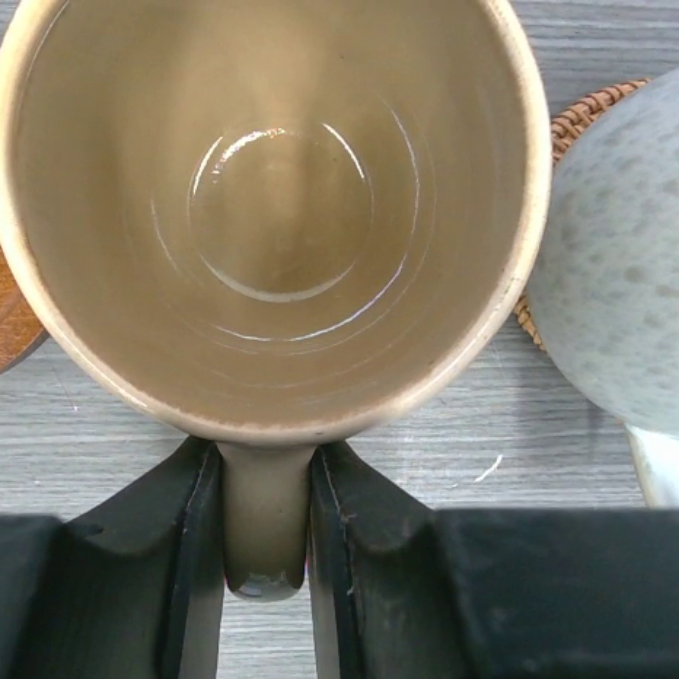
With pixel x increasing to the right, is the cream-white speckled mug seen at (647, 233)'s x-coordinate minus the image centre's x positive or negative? positive
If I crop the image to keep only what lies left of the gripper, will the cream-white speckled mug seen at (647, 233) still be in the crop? no
